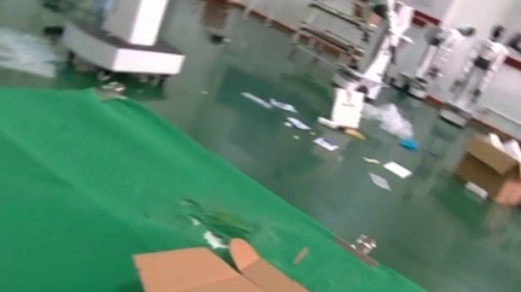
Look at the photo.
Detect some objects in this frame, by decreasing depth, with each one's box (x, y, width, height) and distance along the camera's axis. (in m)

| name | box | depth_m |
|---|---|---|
| white humanoid robot | [400, 27, 76, 73] | 6.458 |
| white humanoid robot | [441, 25, 68, 102] | 6.268 |
| clear plastic bag | [363, 104, 50, 35] | 5.033 |

